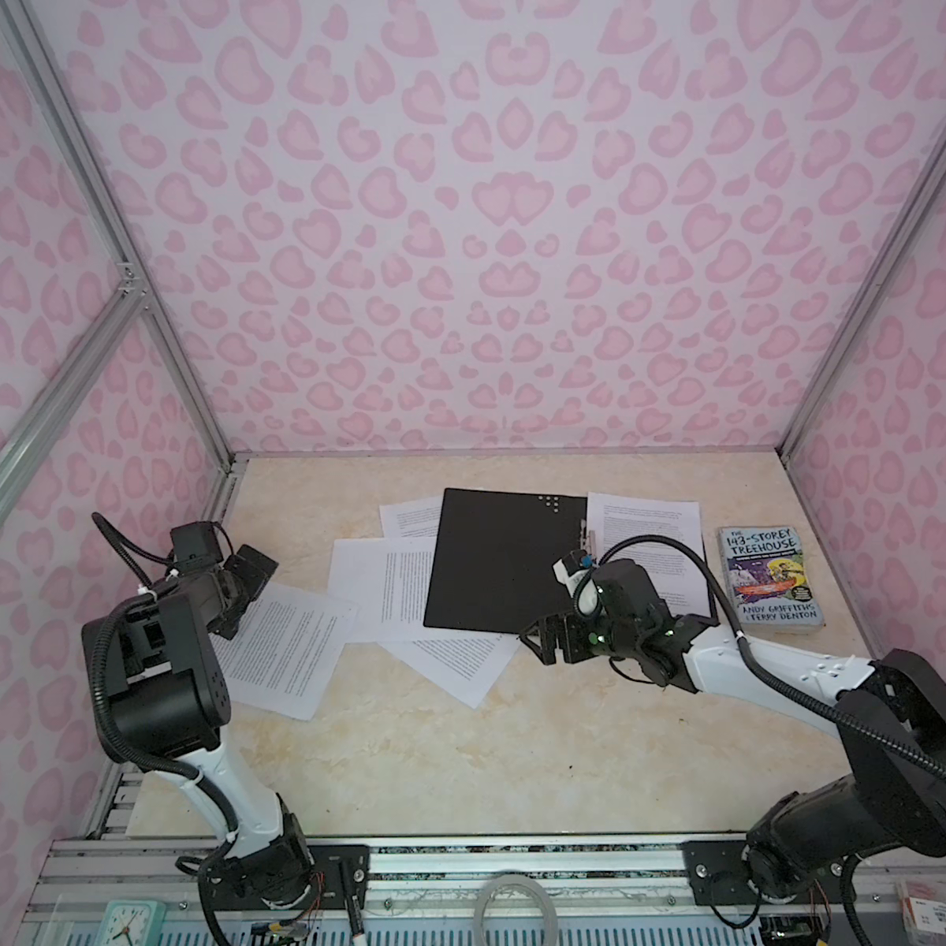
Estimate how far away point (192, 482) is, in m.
1.167
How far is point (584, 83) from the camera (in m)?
0.786
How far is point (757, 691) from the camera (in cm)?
56.8
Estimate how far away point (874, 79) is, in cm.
77.0
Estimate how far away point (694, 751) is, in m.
0.848
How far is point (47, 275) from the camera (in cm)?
78.3
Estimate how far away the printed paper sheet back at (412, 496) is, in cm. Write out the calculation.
Real size ≈ 11.3 cm
Edge pixels: (384, 497), (441, 495)
Size in pixels = √((441 - 384)² + (497 - 495)²) = 57 px
Focal length ≈ 590 px
Distance = focal length · real size / size in pixels = 590 · 11.3 / 57 = 117.0 cm
